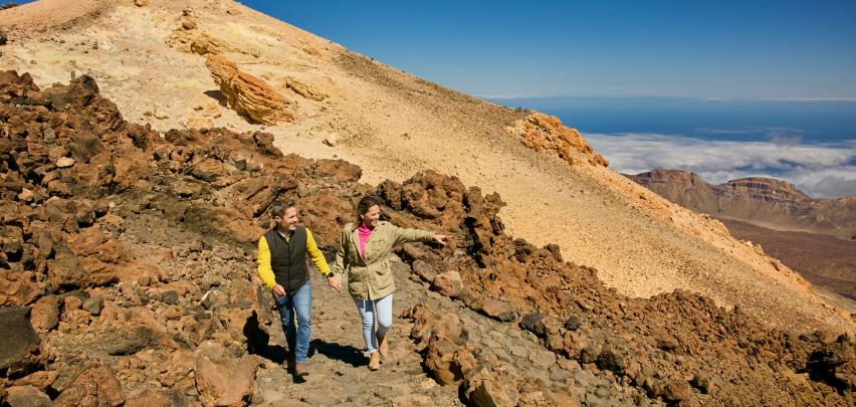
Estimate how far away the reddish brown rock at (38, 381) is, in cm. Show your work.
Edge pixels: (14, 380), (55, 380)
Actual size ≈ 30.8 cm
Apparent size = 55 - 14 = 41 px
Focal length ≈ 490 px
Depth = focal length · actual size / apparent size = 490 · 30.8 / 41 = 368.1 cm
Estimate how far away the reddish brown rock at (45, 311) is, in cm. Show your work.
Edge pixels: (45, 296), (45, 331)
Actual size ≈ 32.0 cm
Apparent size = 331 - 296 = 35 px
Depth = focal length · actual size / apparent size = 490 · 32.0 / 35 = 448.0 cm
